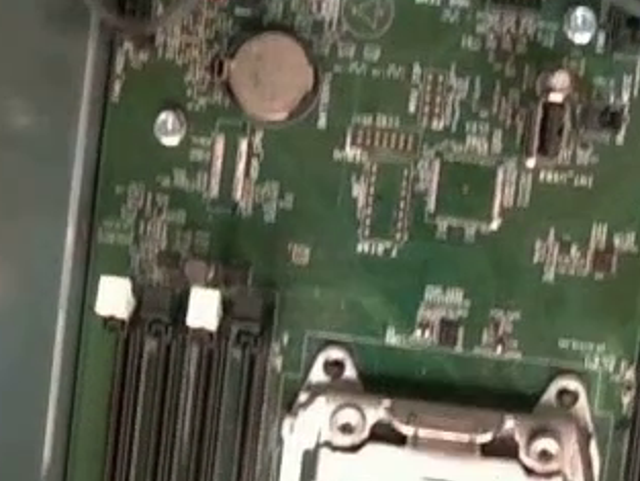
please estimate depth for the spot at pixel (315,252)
From the viewpoint of this photo, the spot at pixel (315,252) is 195 mm away.
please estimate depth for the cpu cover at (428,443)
From the viewpoint of this photo, the cpu cover at (428,443) is 187 mm away.
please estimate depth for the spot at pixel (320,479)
From the viewpoint of this photo, the spot at pixel (320,479) is 190 mm away.
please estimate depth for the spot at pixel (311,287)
From the viewpoint of this photo, the spot at pixel (311,287) is 196 mm away.
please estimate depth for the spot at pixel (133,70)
From the viewpoint of this photo, the spot at pixel (133,70) is 200 mm away.
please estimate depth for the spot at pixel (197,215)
From the viewpoint of this photo, the spot at pixel (197,215) is 199 mm away.
